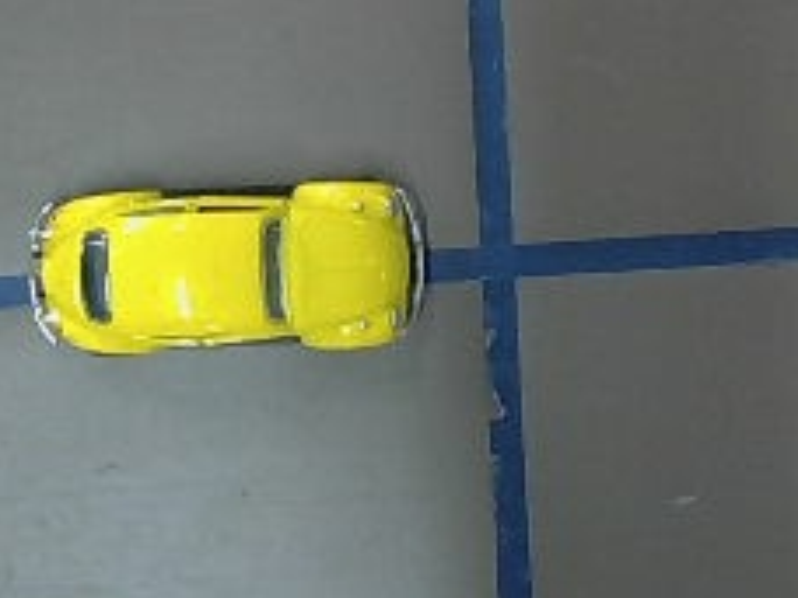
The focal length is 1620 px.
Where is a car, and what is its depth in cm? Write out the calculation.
Pixel: (309, 264)
Opposite edges: (32, 272), (424, 261)
Size in the image = √((424 − 32)² + (272 − 261)²) = 392 px
Real size ≈ 11.2 cm
Distance = focal length × real size ÷ size in the image = 1620 × 11.2 ÷ 392 = 46.3 cm
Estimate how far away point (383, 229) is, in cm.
45.6
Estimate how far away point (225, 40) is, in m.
0.477
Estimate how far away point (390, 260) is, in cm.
45.5
